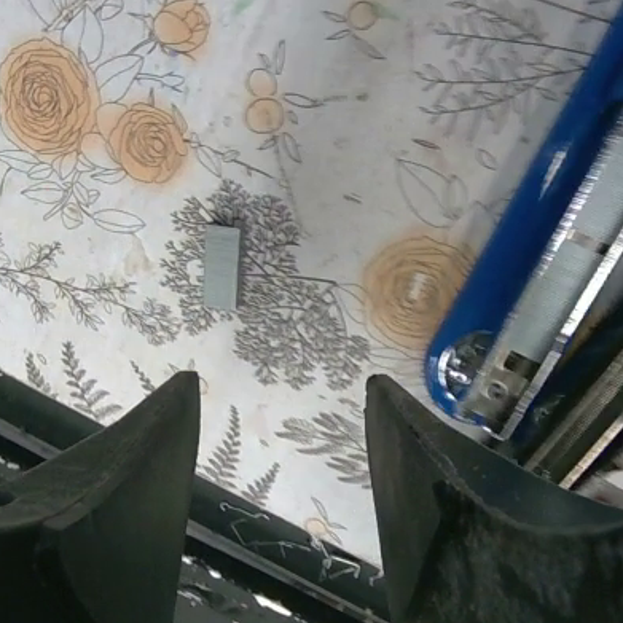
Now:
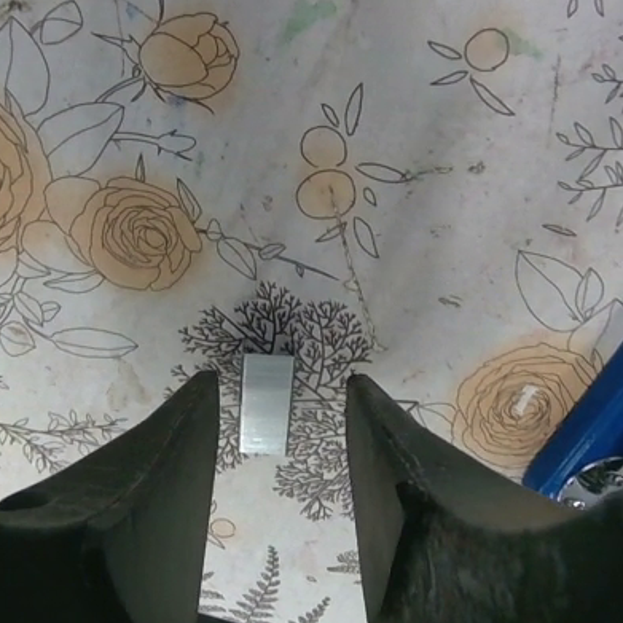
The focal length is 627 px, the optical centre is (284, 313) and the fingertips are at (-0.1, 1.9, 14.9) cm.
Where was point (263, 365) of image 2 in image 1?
[224, 242]
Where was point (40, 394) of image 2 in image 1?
[83, 259]
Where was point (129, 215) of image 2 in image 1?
[144, 129]
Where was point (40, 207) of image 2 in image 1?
[92, 123]
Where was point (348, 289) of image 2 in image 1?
[281, 186]
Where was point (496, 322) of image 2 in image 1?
[387, 217]
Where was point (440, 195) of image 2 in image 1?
[339, 116]
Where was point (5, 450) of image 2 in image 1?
[58, 303]
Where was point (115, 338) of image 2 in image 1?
[131, 218]
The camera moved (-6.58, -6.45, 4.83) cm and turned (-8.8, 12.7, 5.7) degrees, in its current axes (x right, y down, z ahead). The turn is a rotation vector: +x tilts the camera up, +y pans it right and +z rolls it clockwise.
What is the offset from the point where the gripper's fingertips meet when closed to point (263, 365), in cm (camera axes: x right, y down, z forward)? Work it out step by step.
Same point in image 1: (224, 242)
Lens distortion: small
With the camera's turn undone = (224, 242) rotated by (8.8, -12.7, -5.7) degrees = (62, 150)
Shift in y = 150 - 365 = -215 px
Pixels from centre = 150 - 313 = -163 px
Depth = (focal length * move down - pixels from centre * move ahead) / shift = (627 * (-6.45) - (-163) * 4.83) / (-215) = (-4044.15 - (-787.29)) / (-215) = -3256.86 / (-215) = 15.1 cm
Right of the camera = (x - centre x) * depth / focal length = (263 - 284) * 15.1 / 627 = -0.5 cm
Down from the camera = (y - centre y) * depth / focal length = (365 - 313) * 15.1 / 627 = 1.3 cm
Offset = (right, down, depth) - fingertips = (-0.5, 1.3, 15.1) - (-0.1, 1.9, 14.9) = (-0.4, -0.6, 0.2) cm
Between the fingers? maybe
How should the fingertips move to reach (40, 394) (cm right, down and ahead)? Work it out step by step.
Same point in image 1: (83, 259)
Lens distortion: small
With the camera's turn undone = (83, 259) rotated by (8.8, -12.7, -5.7) degrees = (-103, 179)
Shift in y = 179 - 394 = -215 px
Pixels from centre = 179 - 313 = -134 px
Depth = (focal length * move down - pixels from centre * move ahead) / shift = (627 * (-6.45) - (-134) * 4.83) / (-215) = (-4044.15 - (-647.22)) / (-215) = -3396.93 / (-215) = 15.8 cm
Right of the camera = (x - centre x) * depth / focal length = (40 - 284) * 15.8 / 627 = -6.1 cm
Down from the camera = (y - centre y) * depth / focal length = (394 - 313) * 15.8 / 627 = 2.0 cm
Offset = (right, down, depth) - fingertips = (-6.1, 2.0, 15.8) - (-0.1, 1.9, 14.9) = (-6.0, 0.1, 0.9) cm
Between the fingers? no
